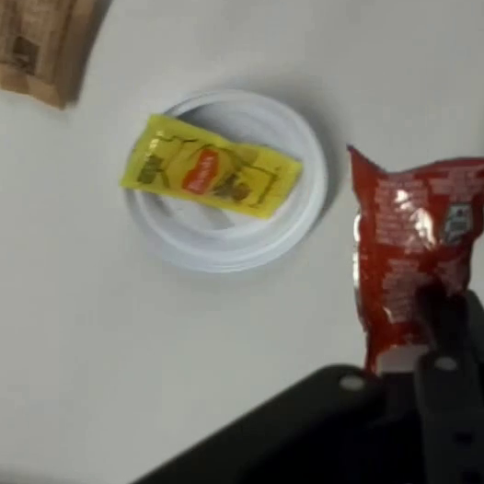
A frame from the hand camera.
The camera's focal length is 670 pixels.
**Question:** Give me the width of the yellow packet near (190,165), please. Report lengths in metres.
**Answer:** 0.034

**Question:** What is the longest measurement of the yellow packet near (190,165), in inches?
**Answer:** 3.1

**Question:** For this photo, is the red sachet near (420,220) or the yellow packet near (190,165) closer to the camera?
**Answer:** red sachet

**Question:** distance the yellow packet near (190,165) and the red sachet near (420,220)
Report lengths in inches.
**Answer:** 7.3

